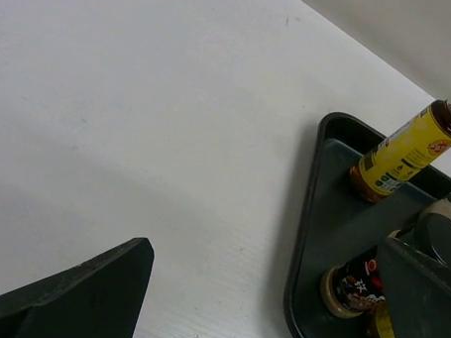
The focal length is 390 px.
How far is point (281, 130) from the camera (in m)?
0.36
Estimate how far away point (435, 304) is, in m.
0.10
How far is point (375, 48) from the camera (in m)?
0.54
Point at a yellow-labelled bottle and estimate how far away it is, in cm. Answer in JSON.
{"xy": [439, 126], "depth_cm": 29.4}
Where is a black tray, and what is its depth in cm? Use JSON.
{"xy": [340, 225], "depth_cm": 33.9}
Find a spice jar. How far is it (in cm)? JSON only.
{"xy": [352, 289], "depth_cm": 26.8}
